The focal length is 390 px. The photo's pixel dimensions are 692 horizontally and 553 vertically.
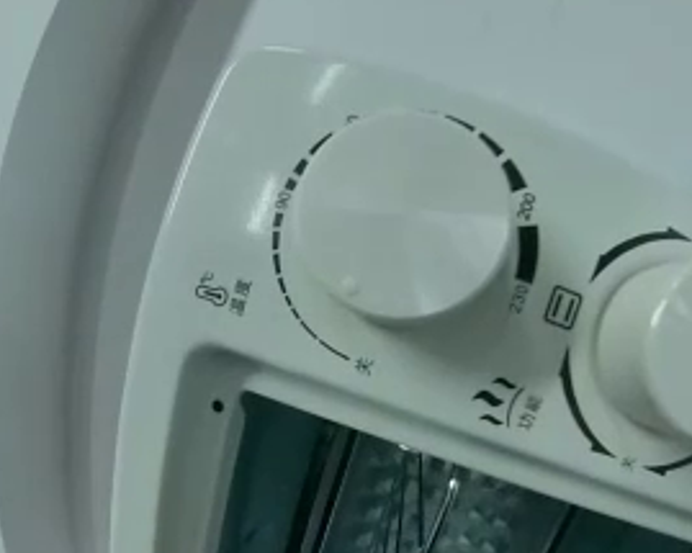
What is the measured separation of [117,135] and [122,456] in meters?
0.571

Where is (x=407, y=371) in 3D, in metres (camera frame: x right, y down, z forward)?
(0.012, 0.018, 0.074)

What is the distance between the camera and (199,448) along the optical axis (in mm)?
87

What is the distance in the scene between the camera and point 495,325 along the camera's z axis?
0.236 feet

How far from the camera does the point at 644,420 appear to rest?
59 mm

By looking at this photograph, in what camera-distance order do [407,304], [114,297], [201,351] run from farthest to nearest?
[114,297] → [201,351] → [407,304]

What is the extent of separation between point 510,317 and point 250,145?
2.49 inches

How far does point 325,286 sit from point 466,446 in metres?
0.048

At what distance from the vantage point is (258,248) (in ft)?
0.266

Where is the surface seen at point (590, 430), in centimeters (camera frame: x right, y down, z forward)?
(5.0, 3.0, 6.5)

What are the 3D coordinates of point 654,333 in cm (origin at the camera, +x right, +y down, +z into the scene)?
(5.3, 0.6, 5.4)

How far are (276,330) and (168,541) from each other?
2.47 inches

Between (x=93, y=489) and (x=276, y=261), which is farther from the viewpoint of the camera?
(x=93, y=489)

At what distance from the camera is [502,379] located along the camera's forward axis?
2.77 inches

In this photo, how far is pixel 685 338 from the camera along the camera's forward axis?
0.053 meters

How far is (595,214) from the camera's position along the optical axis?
0.236 feet

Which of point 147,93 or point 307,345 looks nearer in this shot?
point 307,345

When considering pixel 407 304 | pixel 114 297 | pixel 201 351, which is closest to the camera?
pixel 407 304

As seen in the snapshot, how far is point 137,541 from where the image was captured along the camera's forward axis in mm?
79

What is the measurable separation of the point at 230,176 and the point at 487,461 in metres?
0.088

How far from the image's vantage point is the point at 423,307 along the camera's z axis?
61mm

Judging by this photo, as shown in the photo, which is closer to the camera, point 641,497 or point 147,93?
point 641,497

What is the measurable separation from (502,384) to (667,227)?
51mm
